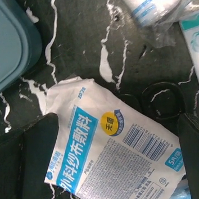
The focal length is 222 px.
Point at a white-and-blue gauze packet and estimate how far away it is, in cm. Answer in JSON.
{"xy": [118, 163], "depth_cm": 15.0}
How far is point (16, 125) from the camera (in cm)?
18.4
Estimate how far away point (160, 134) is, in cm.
14.2
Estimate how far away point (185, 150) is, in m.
0.130
